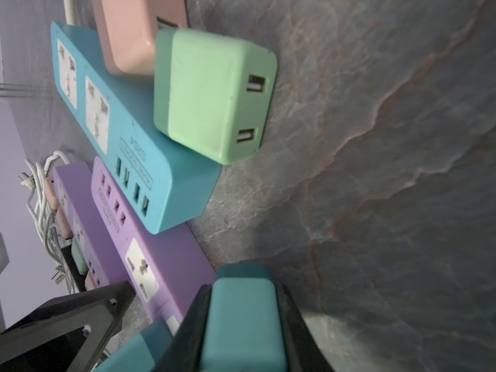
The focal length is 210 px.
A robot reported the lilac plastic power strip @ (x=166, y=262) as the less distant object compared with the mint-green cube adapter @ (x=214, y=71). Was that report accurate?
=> no
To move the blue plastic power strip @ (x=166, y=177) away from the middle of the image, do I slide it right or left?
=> left
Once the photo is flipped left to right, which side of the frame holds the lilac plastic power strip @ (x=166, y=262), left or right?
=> right
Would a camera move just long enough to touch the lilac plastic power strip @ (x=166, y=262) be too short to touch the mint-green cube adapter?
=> no
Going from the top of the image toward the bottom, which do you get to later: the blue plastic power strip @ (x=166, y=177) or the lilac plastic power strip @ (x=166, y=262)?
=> the lilac plastic power strip
